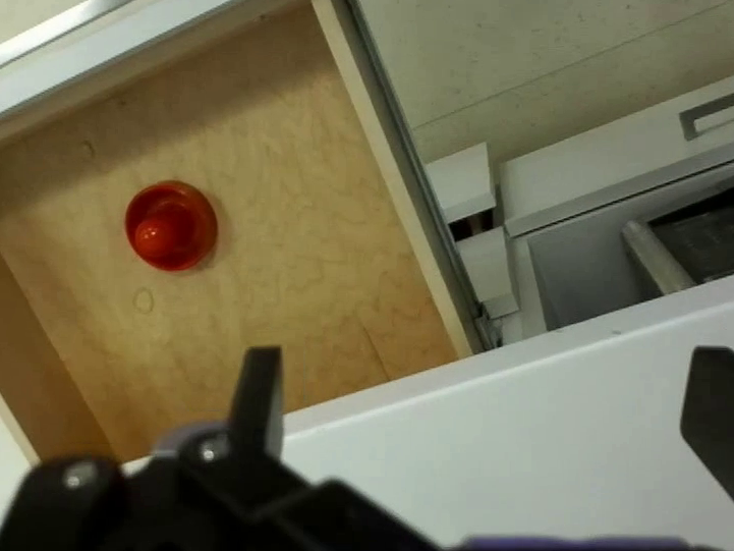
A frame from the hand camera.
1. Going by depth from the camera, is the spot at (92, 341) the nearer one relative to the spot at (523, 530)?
no
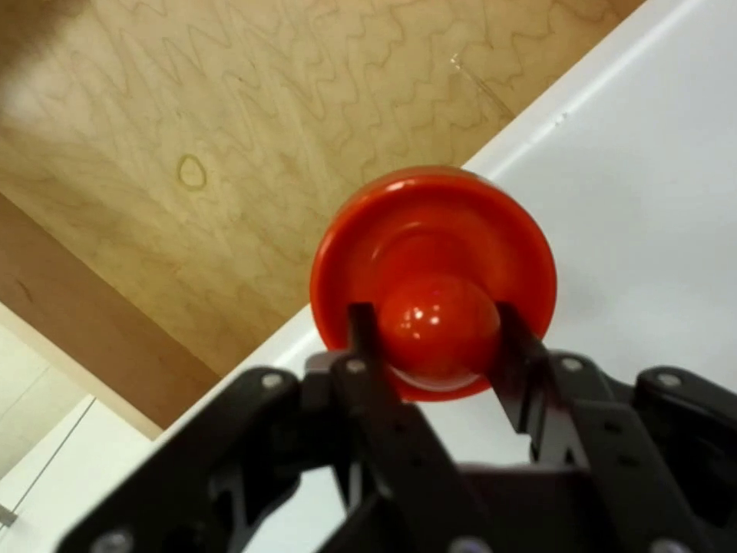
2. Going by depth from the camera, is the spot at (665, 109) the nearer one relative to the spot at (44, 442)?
yes
